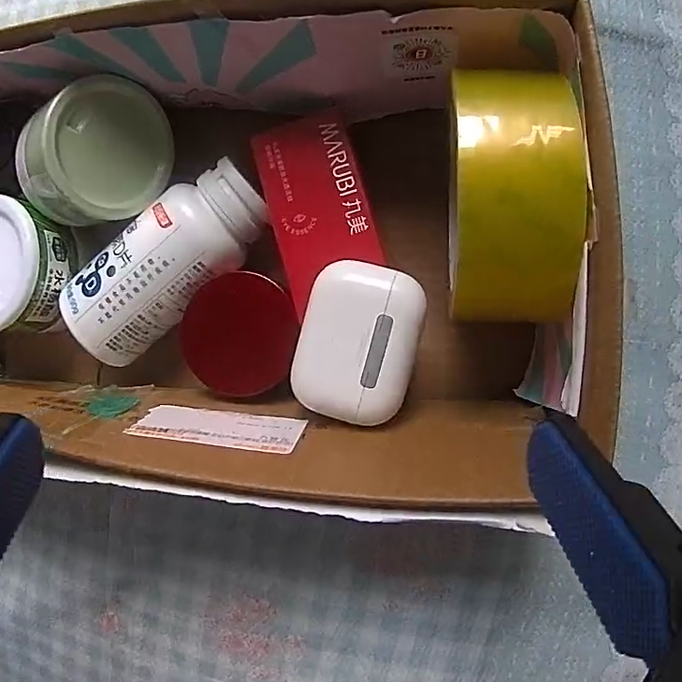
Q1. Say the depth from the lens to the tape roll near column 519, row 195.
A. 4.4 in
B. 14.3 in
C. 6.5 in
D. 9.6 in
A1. C

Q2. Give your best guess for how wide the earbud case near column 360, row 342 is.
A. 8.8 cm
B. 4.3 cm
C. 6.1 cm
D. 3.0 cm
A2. B

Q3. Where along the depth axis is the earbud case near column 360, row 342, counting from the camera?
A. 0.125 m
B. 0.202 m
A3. B

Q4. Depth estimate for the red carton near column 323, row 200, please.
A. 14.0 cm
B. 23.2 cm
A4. B

